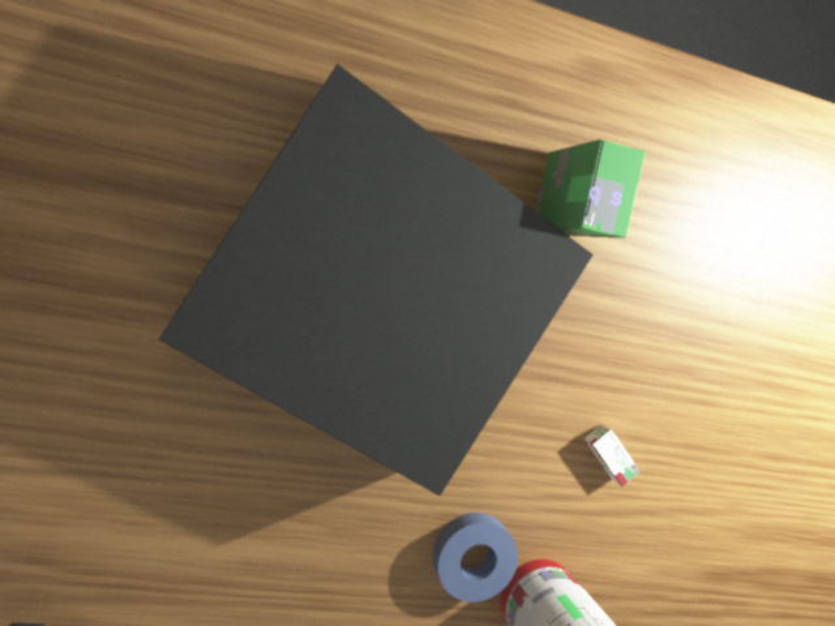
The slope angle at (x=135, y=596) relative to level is 0°.
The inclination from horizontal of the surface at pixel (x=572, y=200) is 90°.
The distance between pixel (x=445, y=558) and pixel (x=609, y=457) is 16.3 cm.
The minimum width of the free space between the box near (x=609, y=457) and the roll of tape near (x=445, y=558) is 10.2 cm.
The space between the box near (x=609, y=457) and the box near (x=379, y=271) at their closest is 11.7 cm.
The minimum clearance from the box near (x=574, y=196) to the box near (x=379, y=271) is 0.5 cm.
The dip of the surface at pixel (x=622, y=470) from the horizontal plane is 1°.
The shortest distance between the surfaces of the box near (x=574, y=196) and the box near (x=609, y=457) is 16.7 cm.
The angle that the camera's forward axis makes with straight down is 16°.
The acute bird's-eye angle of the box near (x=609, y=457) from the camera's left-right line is 54°.
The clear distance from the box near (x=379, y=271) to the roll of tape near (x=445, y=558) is 5.9 cm.
